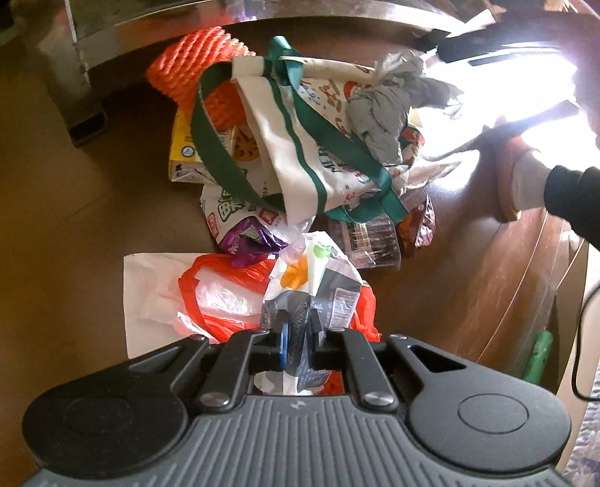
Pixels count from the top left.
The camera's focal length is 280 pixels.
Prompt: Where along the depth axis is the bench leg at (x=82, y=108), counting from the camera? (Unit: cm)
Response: 14.1

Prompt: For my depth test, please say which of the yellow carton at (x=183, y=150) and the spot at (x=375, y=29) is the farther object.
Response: spot at (x=375, y=29)

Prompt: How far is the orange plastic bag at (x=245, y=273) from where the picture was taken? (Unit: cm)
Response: 20.5

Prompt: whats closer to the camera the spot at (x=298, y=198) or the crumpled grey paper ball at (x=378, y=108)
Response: spot at (x=298, y=198)

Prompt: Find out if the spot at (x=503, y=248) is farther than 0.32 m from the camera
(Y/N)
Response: Y.

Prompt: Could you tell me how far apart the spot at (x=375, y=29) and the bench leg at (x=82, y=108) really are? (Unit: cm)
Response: 40.2

